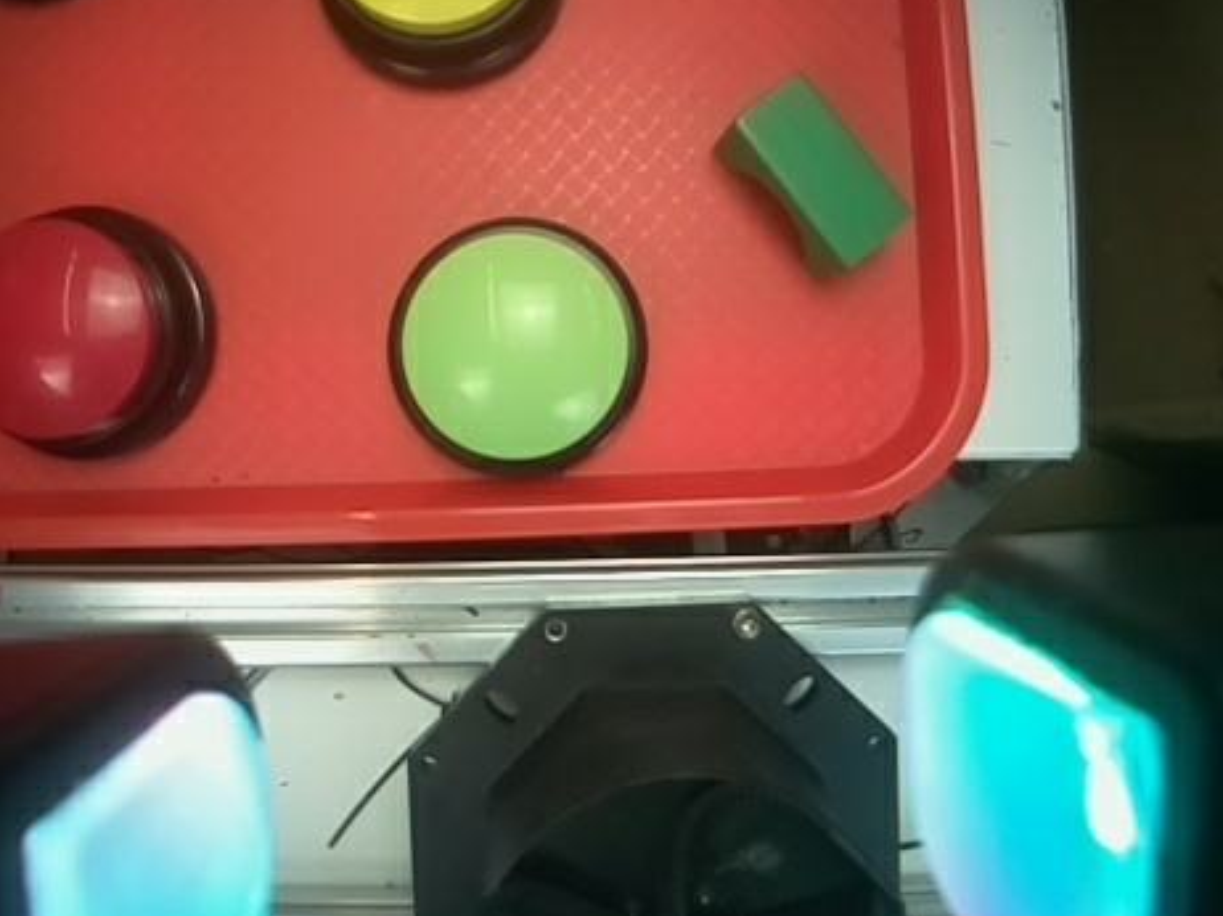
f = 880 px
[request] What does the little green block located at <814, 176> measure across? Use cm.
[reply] 3.6 cm
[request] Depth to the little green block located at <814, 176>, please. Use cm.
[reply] 30.4 cm
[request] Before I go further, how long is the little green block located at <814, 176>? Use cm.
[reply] 6.7 cm
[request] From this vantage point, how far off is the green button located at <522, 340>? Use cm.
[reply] 28.0 cm
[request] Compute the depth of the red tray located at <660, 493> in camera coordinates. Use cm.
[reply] 30.7 cm
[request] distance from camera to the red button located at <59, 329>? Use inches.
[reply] 11.0 in
